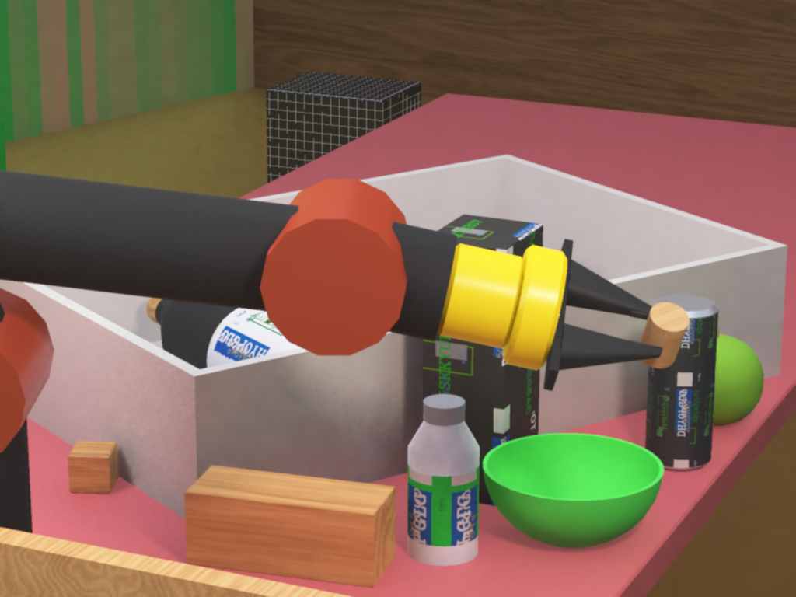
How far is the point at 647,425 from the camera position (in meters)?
1.799

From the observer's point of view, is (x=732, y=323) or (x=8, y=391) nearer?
(x=8, y=391)

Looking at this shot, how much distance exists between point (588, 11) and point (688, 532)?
148.86 inches

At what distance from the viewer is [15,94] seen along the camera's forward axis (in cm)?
558.6

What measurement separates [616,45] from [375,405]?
371.4 cm

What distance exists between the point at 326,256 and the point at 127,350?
0.389 meters

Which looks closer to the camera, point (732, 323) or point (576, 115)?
point (732, 323)

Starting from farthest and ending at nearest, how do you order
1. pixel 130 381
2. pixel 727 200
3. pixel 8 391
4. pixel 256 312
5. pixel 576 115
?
pixel 576 115
pixel 727 200
pixel 256 312
pixel 130 381
pixel 8 391

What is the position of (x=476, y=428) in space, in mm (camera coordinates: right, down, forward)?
(60, 99, 1712)

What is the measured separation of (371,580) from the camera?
1.582 m

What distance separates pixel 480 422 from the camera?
1709 mm

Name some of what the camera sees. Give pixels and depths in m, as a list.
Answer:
- cube (92, 467): 1.738 m
- cylinder (665, 332): 1.423 m

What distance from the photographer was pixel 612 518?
5.287ft

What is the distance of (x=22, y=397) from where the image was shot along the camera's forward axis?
1.422 meters

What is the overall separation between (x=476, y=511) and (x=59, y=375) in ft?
1.333

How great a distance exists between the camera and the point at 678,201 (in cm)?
257.5

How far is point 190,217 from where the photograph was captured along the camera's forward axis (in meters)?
1.409

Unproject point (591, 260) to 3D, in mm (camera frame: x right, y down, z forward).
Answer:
(188, -37, 2190)
